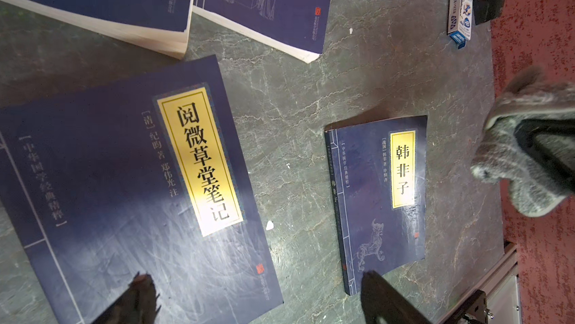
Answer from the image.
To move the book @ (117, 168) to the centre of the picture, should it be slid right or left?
right
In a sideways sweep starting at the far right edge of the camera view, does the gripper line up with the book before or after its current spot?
after
